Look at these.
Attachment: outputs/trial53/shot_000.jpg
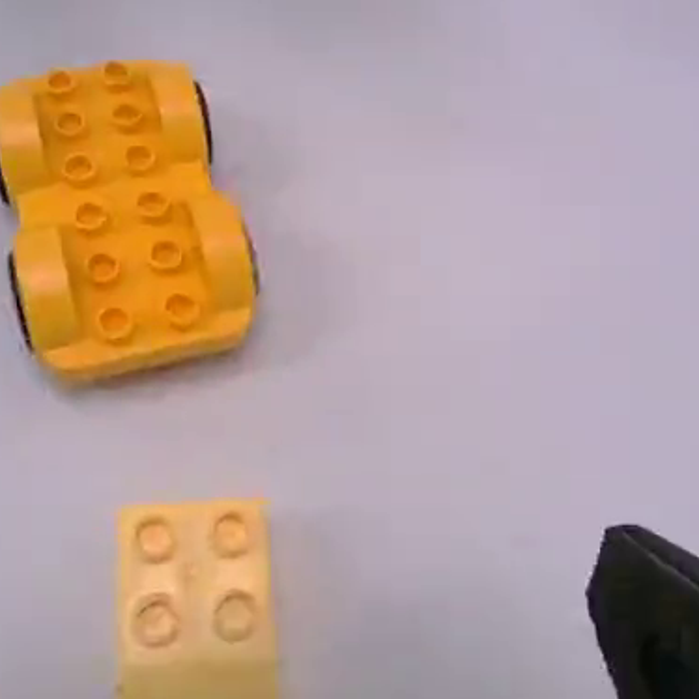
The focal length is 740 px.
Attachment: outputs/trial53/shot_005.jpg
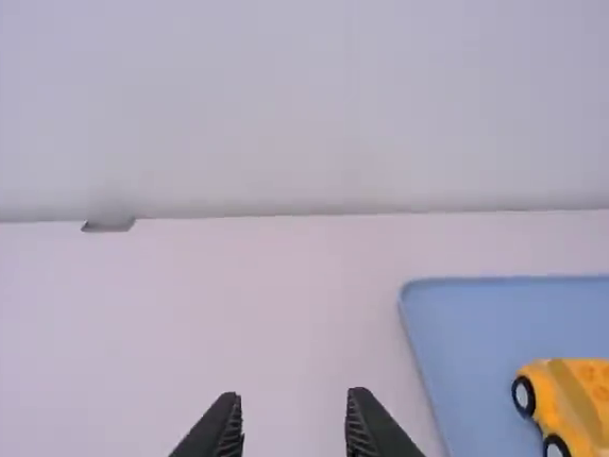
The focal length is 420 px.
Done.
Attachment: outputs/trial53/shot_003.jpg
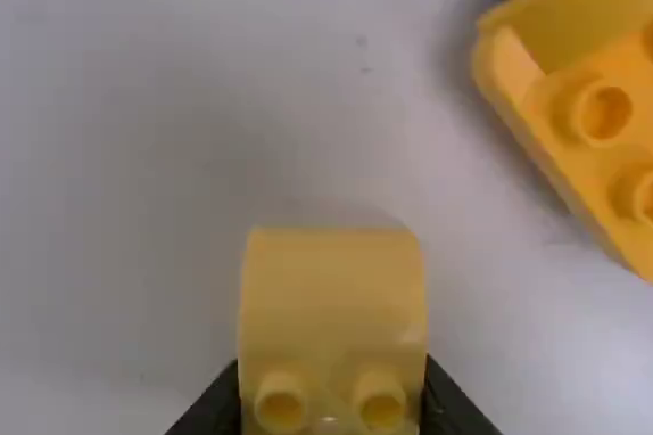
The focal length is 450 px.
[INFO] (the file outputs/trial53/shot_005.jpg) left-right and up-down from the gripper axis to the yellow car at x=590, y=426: 18.5 cm to the right, 13.5 cm down
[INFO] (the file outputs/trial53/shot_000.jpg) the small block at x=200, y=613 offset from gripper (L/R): 0.9 cm to the left
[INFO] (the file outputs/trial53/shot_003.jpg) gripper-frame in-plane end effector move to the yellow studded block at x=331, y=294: 0.0 cm to the left, 3.0 cm up
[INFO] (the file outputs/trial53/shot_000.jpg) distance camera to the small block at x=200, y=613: 14.5 cm
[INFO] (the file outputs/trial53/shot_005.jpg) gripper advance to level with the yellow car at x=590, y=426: 11.8 cm
